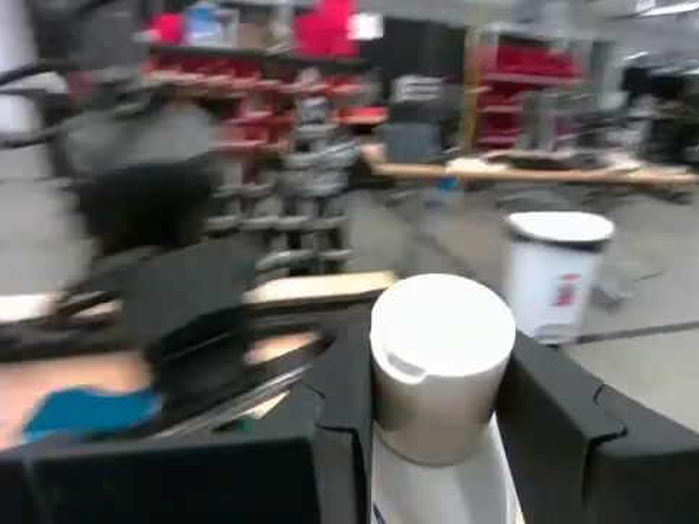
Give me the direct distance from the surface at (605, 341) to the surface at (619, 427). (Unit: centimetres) About 252.0 centimetres.
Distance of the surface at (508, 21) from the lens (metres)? Its depth is about 4.707 metres.
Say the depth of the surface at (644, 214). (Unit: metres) About 4.301 metres.
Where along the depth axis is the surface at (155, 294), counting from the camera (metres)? About 0.217 metres from the camera.
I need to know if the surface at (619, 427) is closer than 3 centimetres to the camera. no
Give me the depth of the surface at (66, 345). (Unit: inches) It's 23.5 inches away.
